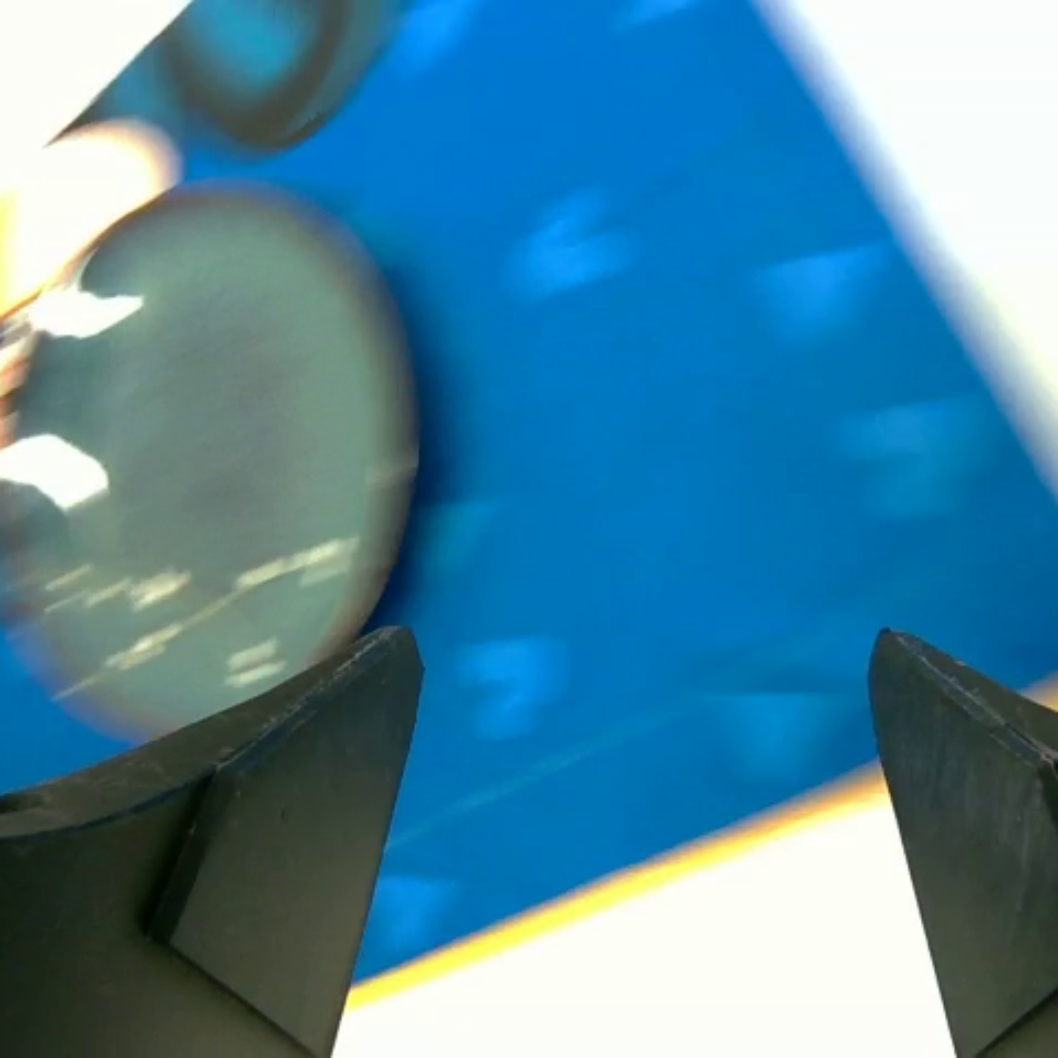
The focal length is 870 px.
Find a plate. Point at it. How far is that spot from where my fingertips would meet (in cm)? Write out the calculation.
Where the fingertips would meet: pixel (638, 647), depth ≈ 14.9 cm
Plate: pixel (184, 463), depth ≈ 35.9 cm
Forward = object depth - fingertip depth = 35.9 - 14.9 = 21.0 cm
Right of the fingertips ≈ -18.9 cm
Down from the fingertips ≈ -4.6 cm
Total distance = √(forward² + right² + down²) = √(21.0² + (-18.9)² + (-4.6)²) = 28.6 cm
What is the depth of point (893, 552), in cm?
25.4
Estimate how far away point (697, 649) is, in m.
0.276
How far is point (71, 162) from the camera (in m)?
0.407
